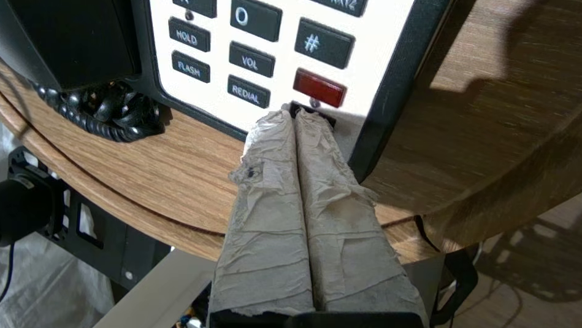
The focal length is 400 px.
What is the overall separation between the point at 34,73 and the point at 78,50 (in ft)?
0.054

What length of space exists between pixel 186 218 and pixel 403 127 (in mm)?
144

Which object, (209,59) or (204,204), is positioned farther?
(204,204)

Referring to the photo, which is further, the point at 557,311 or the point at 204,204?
the point at 557,311

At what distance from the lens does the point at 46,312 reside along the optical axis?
0.935 meters

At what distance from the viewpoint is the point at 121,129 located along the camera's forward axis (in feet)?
0.633

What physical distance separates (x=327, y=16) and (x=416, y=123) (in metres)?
0.062

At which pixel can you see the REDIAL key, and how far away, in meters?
(249, 91), 0.121 meters

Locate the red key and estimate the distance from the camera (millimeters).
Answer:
(318, 87), 111 millimeters

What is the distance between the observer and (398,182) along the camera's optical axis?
6.26 inches

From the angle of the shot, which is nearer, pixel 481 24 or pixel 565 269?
pixel 481 24

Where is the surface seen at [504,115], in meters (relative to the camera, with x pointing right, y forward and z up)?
(0.067, 0.129, 0.015)

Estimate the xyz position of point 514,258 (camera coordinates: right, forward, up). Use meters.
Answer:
(0.474, 0.881, -0.200)

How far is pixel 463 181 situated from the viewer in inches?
5.83

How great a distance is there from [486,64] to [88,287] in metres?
1.165

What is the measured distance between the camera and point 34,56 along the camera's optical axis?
0.357ft

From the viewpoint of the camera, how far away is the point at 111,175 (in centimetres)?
24.6

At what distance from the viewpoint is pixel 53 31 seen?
0.106m

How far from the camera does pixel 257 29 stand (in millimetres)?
105
